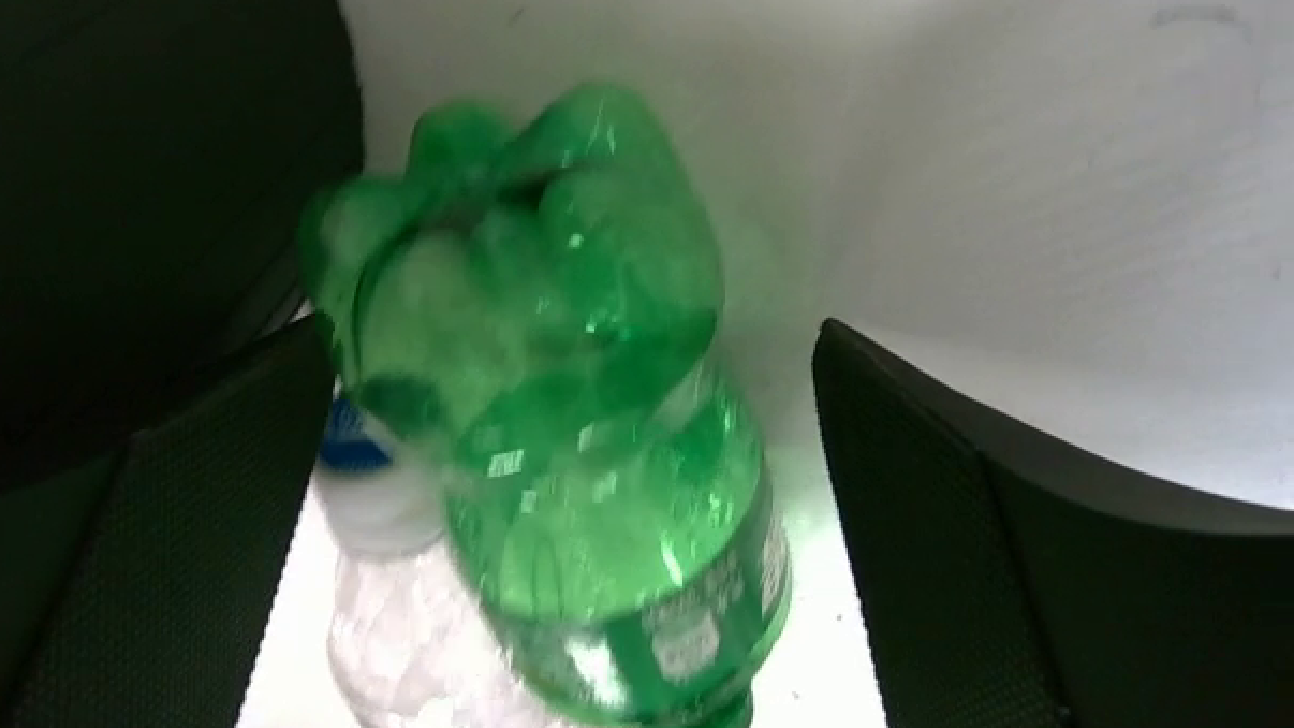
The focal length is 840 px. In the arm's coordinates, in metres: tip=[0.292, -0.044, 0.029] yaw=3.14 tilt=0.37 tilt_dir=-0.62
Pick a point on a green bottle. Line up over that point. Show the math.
Green bottle: at (518, 293)
Where the gripper would land: (572, 334)
Offset right in the image ~ 0.002 m
Offset up in the image ~ 0.030 m
Image right, in the arm's axes = (cos(yaw), sin(yaw)) = (cos(3.14), sin(3.14)) = (-1.000, 0.002)
Image up, in the arm's axes = (-sin(yaw), cos(yaw)) = (-0.002, -1.000)
Move = offset right * image right + offset up * image up = 0.002 * (-1.000, 0.002) + 0.030 * (-0.002, -1.000) = (-0.002, -0.030) m
Goal = tip + move = (0.292, -0.044) + (-0.002, -0.030) = (0.290, -0.074) m
Length of the move = sqrt((-0.002)**2 + (-0.030)**2) = 0.030 m
Lined up before the move (within 0.02 m)? 0.030 >= 0.02, so no
